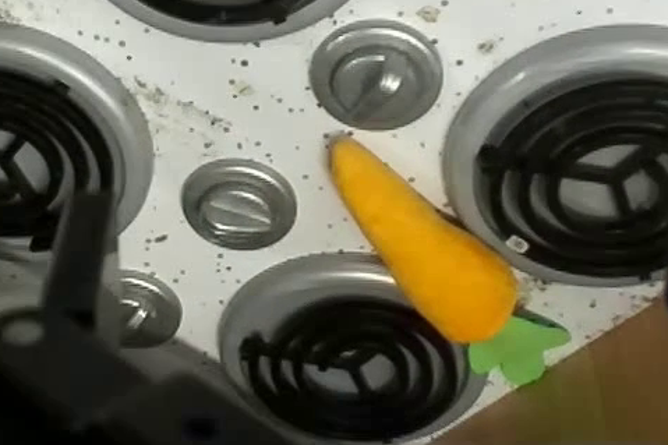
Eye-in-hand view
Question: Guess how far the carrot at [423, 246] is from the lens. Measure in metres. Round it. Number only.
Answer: 0.44

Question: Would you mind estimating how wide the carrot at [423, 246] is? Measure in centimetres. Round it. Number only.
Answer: 4

